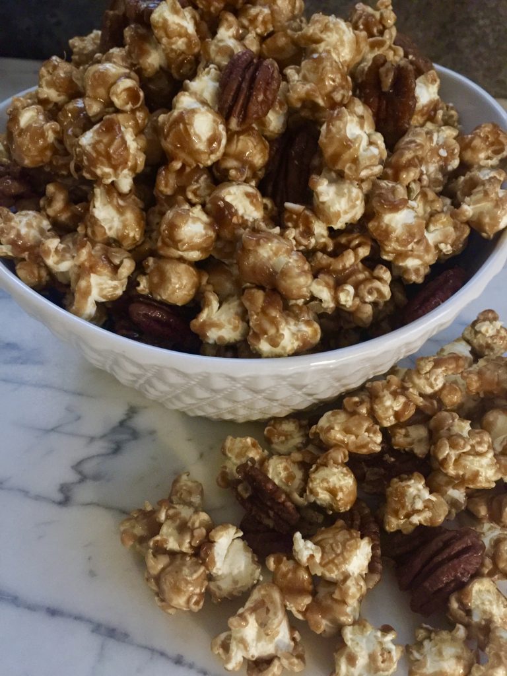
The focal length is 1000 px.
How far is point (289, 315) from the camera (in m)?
0.298
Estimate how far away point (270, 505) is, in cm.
31.9
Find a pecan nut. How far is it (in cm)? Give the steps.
Location: (435, 564)
Endpoints: (400, 588), (478, 535)
Size in the image = sqrt((478 - 400)^2 + (588 - 535)^2) = 94 px
True size: about 2.9 cm
Depth = focal length * true size / size in the image = 1000 * 2.9 / 94 = 30.9 cm
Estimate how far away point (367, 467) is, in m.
0.331
